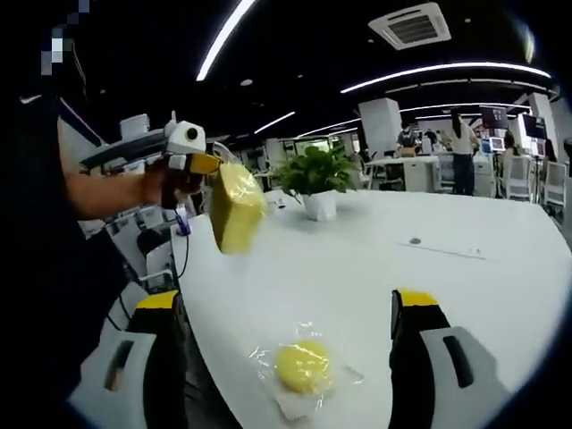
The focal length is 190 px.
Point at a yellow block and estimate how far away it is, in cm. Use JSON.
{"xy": [235, 207], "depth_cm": 17.5}
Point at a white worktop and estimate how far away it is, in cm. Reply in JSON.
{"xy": [375, 259], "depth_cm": 45.1}
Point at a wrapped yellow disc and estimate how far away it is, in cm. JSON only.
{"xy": [302, 367], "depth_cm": 18.4}
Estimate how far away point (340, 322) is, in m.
0.293
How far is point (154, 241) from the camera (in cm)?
123.8
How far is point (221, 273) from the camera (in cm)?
56.3
